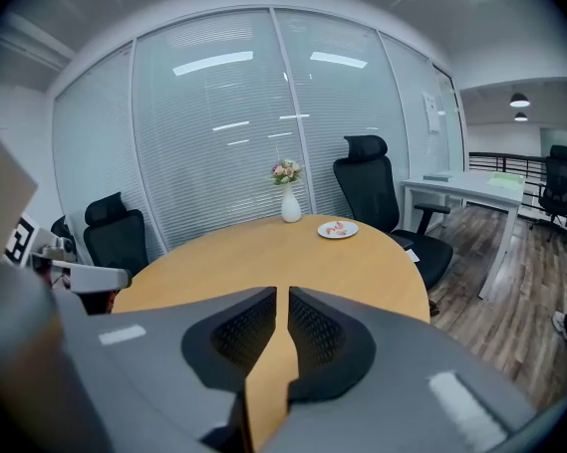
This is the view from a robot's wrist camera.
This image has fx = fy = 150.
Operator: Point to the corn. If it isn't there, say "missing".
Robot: missing
